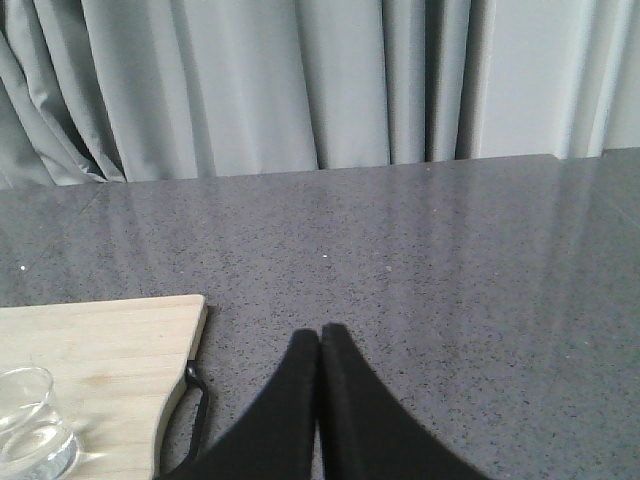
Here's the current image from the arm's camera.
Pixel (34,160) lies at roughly 747 mm from the camera.
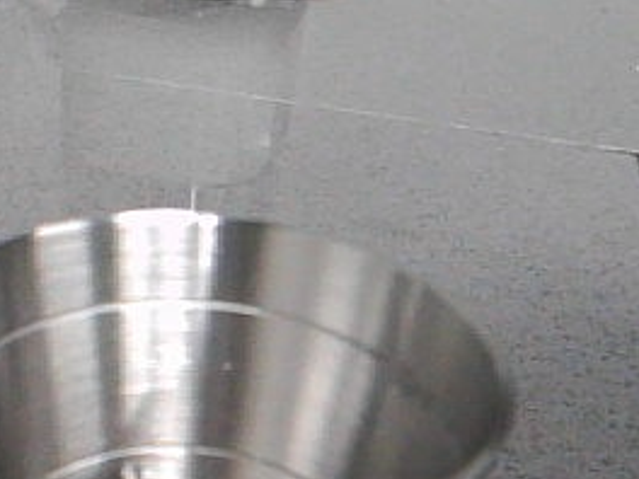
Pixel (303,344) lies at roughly 111 mm from the camera.
